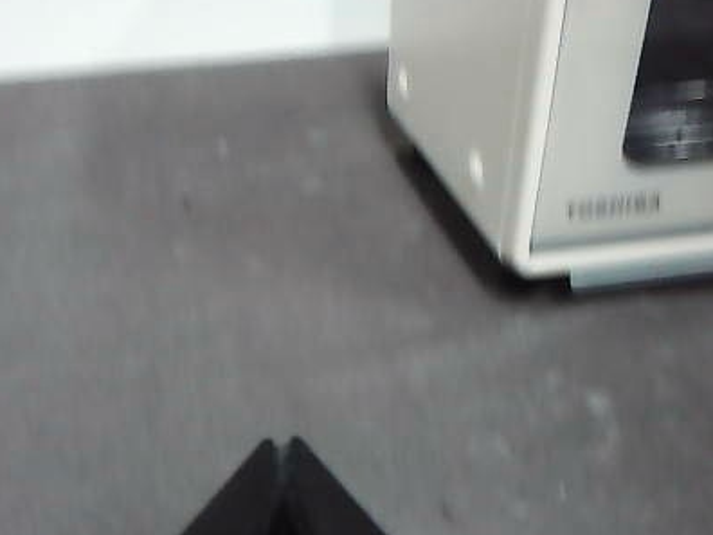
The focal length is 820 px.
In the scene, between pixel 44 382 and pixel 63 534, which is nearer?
pixel 63 534

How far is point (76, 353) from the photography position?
1.143 feet

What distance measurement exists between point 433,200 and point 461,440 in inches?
7.75

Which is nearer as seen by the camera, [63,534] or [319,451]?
[63,534]

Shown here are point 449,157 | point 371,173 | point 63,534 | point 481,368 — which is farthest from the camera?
point 371,173

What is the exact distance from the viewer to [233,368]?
0.34m

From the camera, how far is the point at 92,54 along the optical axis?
0.69m

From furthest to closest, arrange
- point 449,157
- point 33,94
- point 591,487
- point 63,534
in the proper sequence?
point 33,94 → point 449,157 → point 591,487 → point 63,534

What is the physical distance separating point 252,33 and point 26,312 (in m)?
0.41

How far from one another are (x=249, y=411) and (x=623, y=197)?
177 millimetres

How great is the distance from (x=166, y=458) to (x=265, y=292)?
0.377 feet

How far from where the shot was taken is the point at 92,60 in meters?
0.69

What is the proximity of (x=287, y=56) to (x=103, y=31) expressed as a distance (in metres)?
0.16

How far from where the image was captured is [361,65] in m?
0.69

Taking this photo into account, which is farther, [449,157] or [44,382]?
[449,157]

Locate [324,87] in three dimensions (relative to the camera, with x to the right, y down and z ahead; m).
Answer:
(-0.025, -0.142, 0.642)

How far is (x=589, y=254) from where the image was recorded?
360 millimetres

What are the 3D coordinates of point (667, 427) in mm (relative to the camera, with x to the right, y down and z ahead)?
(115, 60, 317)

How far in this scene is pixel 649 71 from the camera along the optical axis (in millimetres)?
320

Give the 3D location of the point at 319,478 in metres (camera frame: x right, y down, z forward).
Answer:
(-0.005, 0.027, 0.104)

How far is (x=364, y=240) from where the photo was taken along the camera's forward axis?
0.44 meters

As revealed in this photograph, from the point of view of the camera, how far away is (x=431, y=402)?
0.33 metres

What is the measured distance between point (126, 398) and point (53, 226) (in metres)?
0.17
